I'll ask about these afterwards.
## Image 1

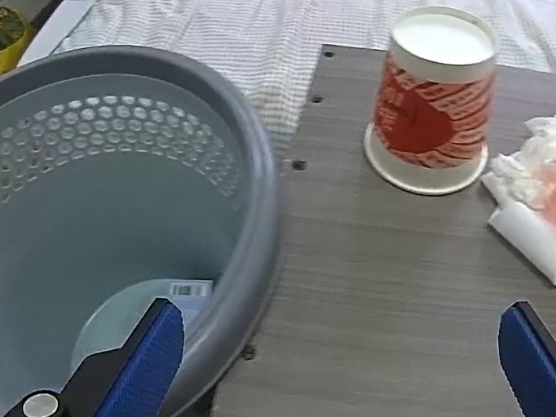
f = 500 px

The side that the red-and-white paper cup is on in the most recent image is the right.
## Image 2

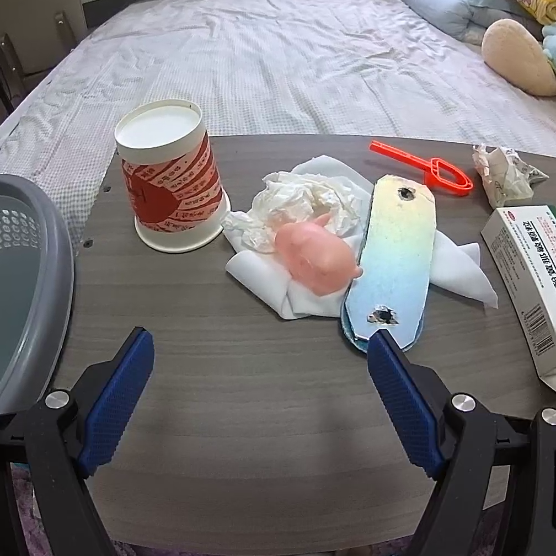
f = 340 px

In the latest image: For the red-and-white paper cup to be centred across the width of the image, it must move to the right.
